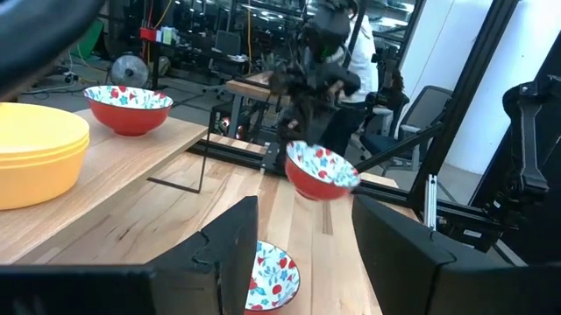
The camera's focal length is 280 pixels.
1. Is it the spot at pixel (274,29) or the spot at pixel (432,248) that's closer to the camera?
spot at pixel (432,248)
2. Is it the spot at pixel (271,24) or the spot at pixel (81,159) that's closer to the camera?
spot at pixel (81,159)
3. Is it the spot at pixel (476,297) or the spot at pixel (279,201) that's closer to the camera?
spot at pixel (476,297)
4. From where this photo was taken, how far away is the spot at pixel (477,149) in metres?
3.46
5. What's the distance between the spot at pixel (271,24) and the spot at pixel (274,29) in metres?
0.08
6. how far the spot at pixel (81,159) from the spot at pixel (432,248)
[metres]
0.30
